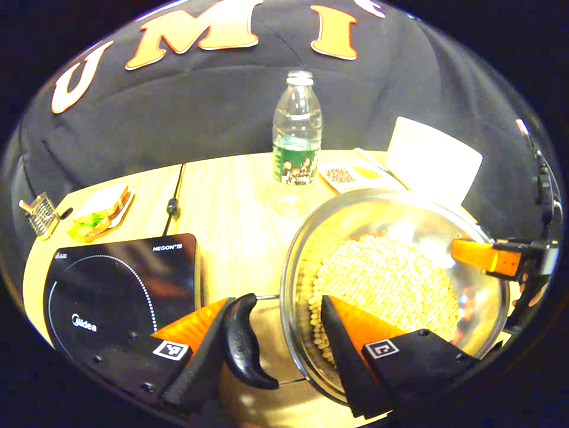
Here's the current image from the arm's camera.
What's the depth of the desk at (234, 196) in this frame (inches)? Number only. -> 11.4
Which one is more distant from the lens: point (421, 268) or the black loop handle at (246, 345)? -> point (421, 268)
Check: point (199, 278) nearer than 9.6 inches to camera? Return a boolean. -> true
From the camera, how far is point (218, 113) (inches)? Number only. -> 15.7
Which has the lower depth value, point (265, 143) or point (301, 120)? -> point (301, 120)
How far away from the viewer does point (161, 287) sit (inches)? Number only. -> 4.5
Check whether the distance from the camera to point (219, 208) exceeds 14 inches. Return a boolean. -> false
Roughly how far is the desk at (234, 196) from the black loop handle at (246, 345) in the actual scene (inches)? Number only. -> 9.7
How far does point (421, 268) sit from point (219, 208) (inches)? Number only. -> 11.1
